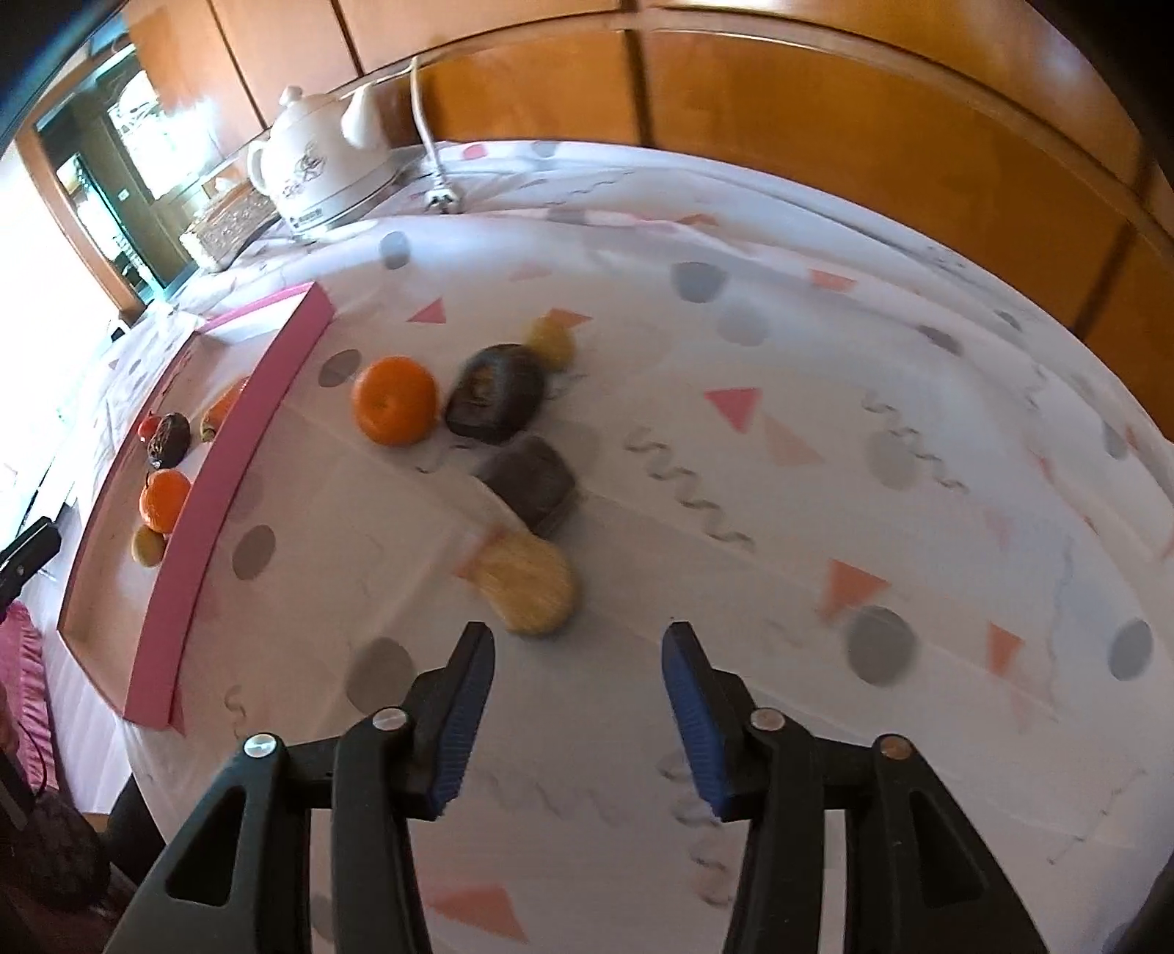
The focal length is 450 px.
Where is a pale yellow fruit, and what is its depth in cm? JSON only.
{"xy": [523, 574], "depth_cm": 14.2}
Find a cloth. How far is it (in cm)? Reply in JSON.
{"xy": [837, 452], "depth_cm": 17.2}
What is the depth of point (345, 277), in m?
0.292
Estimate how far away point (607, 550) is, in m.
0.168
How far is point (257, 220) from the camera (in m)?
0.465
